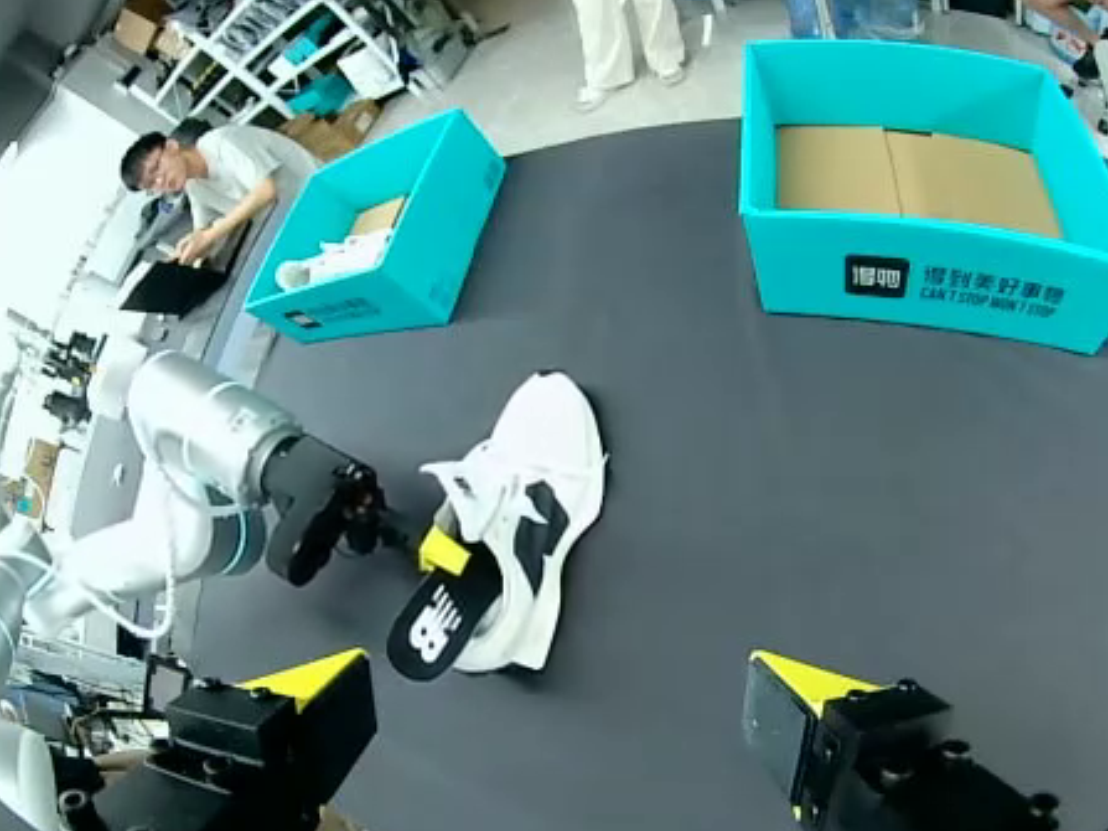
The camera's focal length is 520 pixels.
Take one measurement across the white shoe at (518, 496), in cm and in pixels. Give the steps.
Real size ~ 24.2 cm
Edges: (504, 408), (545, 657)
Size in the image = sqrt((545 - 504)**2 + (657 - 408)**2) = 252 px
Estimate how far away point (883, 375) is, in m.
0.398
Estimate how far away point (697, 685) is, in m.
0.401
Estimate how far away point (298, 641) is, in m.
0.631
